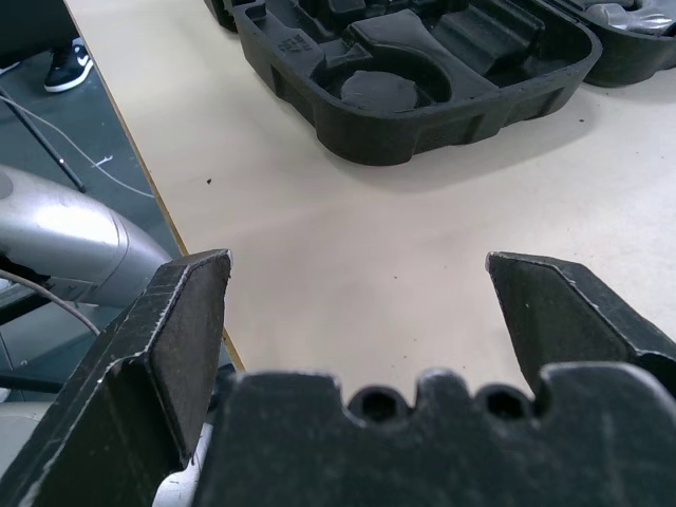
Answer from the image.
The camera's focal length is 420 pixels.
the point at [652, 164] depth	19 centimetres
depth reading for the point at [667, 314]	14 centimetres
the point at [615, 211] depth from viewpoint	17 centimetres
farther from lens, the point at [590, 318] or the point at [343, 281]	the point at [343, 281]
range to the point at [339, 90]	19 centimetres
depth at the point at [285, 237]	16 centimetres
